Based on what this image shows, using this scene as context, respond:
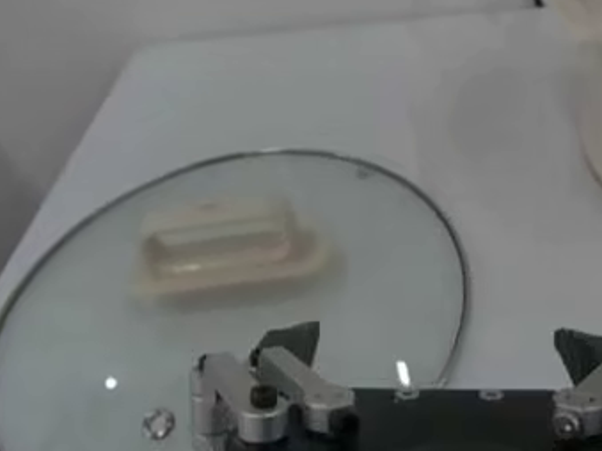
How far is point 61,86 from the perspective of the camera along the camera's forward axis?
0.711 metres

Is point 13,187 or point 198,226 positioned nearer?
point 198,226

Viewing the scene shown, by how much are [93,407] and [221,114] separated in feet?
0.953

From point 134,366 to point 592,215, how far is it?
0.989 ft

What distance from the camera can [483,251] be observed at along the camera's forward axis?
370 mm

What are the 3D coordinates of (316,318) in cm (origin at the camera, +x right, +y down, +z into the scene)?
(1.0, 5.4, 34.7)

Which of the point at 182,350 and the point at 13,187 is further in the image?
the point at 13,187

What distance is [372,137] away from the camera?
0.483 metres

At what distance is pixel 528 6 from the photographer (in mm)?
626

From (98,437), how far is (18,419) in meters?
0.047

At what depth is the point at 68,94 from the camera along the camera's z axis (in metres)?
0.718

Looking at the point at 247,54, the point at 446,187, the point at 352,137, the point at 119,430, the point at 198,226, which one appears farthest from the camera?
the point at 247,54

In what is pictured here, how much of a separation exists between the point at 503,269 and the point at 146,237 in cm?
21.3

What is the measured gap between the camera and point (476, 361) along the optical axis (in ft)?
1.026

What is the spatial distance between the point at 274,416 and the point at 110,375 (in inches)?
8.47

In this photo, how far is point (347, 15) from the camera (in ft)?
2.104

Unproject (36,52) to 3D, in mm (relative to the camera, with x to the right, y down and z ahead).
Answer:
(-283, -189, 685)

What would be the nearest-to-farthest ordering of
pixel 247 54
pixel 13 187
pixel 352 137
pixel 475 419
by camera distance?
pixel 475 419, pixel 352 137, pixel 247 54, pixel 13 187

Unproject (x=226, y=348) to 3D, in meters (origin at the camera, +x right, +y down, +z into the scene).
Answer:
(-0.040, 0.068, 0.341)

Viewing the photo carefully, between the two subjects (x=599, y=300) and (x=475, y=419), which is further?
(x=599, y=300)

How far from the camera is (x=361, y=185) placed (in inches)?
16.98

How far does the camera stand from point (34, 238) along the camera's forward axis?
1.487 feet

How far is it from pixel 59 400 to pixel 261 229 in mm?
135
